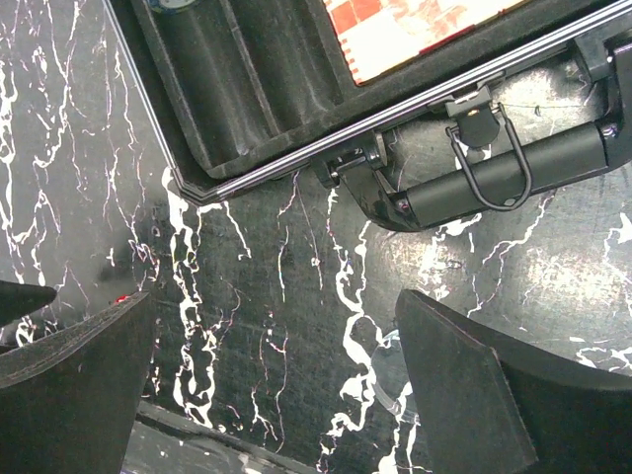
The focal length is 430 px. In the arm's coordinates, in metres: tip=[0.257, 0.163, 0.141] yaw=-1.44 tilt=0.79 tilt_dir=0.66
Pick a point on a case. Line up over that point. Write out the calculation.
Case: pixel (263, 113)
Where the gripper would land: (370, 232)
Offset right in the image: about -0.062 m
Offset up in the image: about 0.071 m
Image right, in the arm's axes = (cos(yaw), sin(yaw)) = (cos(-1.44), sin(-1.44)) = (0.130, -0.991)
Image up, in the arm's axes = (-sin(yaw), cos(yaw)) = (0.991, 0.130)
Move = offset right * image right + offset up * image up = -0.062 * (0.130, -0.991) + 0.071 * (0.991, 0.130) = (0.062, 0.071) m
Goal = tip + move = (0.257, 0.163) + (0.062, 0.071) = (0.319, 0.234) m
Distance to move = sqrt(0.062^2 + 0.071^2) = 0.094 m
Lined up already (within 0.02 m)? 0.094 >= 0.02, so no
